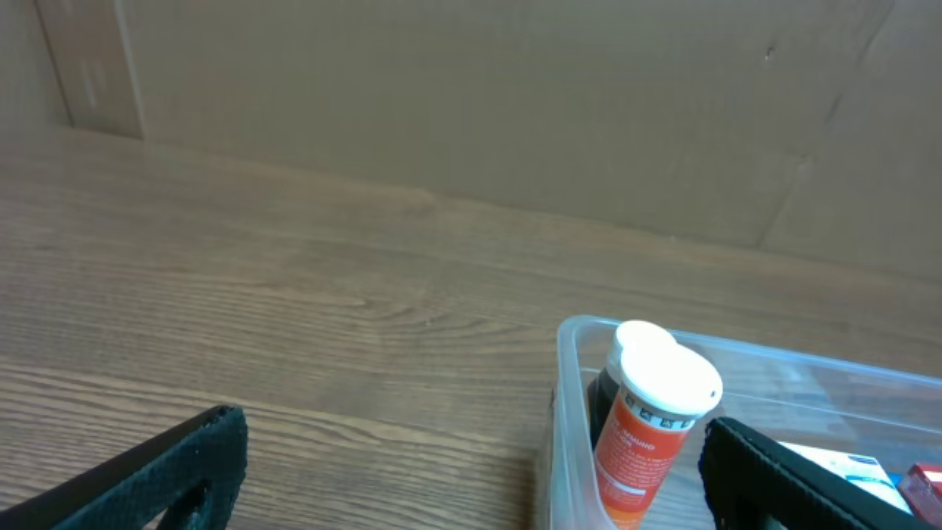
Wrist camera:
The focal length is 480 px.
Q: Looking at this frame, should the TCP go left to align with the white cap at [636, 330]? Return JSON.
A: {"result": false}
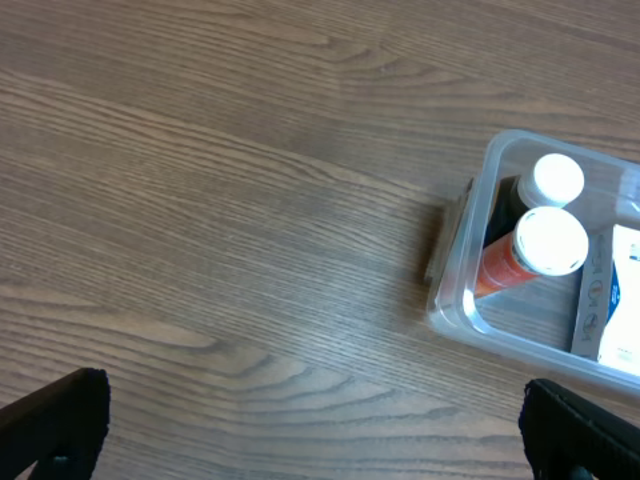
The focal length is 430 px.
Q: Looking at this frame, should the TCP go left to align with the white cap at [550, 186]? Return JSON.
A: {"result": false}
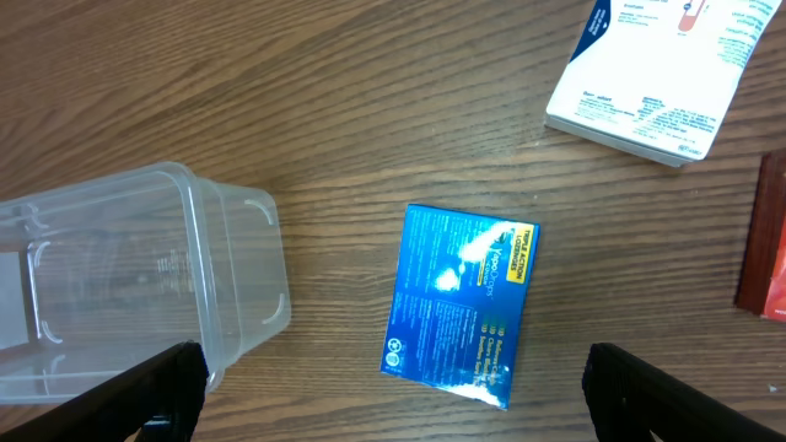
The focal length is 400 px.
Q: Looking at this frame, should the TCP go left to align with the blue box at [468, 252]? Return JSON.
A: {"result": false}
